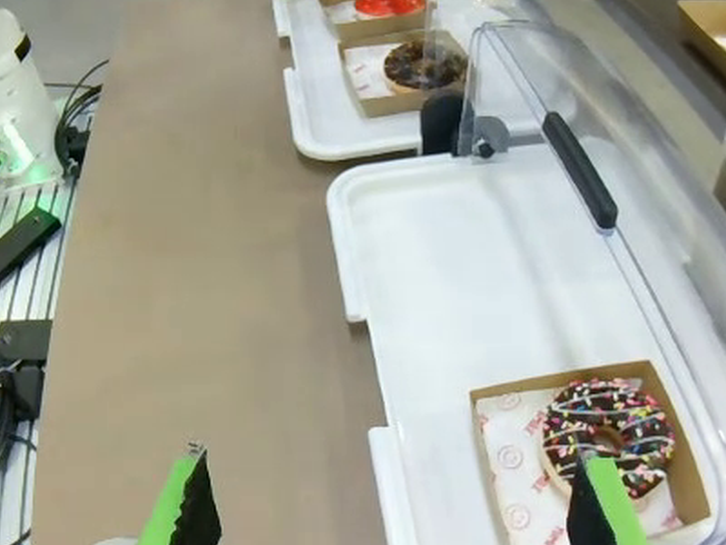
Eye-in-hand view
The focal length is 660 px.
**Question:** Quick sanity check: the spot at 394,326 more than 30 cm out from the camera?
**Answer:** yes

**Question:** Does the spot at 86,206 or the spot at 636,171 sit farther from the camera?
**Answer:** spot at 86,206

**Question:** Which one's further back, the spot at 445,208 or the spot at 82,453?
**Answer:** spot at 445,208

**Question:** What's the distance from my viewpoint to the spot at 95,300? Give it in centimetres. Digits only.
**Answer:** 57.9

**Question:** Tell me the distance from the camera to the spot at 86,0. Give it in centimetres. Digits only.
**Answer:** 308.8

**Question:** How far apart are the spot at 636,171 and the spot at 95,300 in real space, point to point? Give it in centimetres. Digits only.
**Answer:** 46.7

